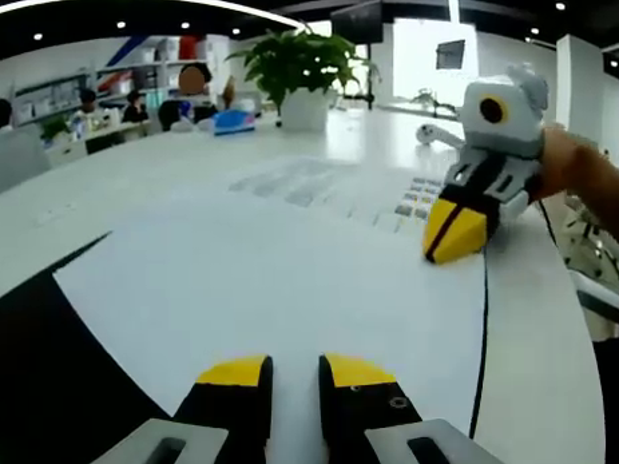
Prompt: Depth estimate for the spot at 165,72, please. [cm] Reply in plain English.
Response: Somewhere near 403.1 centimeters.

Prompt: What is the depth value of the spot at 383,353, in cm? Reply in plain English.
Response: 12.4 centimeters.

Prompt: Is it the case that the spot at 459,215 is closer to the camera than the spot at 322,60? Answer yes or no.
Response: Yes

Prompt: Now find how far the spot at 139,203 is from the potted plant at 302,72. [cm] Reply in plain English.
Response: roughly 55.9 centimeters

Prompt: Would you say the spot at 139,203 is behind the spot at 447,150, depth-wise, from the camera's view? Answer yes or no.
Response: No

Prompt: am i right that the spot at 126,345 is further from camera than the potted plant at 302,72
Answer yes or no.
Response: No

